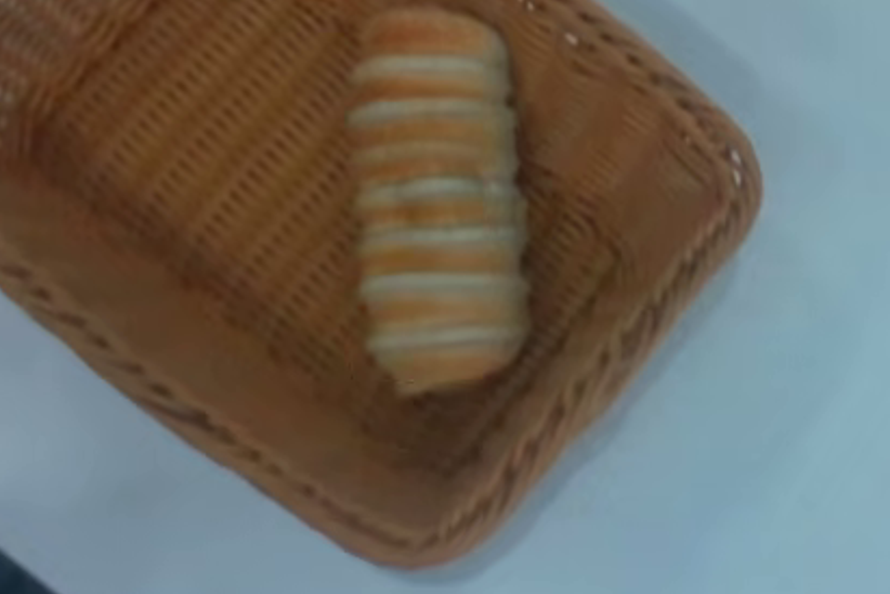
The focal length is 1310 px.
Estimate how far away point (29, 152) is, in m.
0.533
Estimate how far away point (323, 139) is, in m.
0.539
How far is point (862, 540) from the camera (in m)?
0.526
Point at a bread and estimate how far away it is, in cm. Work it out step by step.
Position in the image: (432, 122)
Opposite edges: (423, 10), (454, 386)
Apparent span = sqrt((454 - 423)^2 + (386 - 10)^2) = 377 px
True span ≈ 13.9 cm
Distance = focal length * true span / apparent span = 1310 * 13.9 / 377 = 48.3 cm
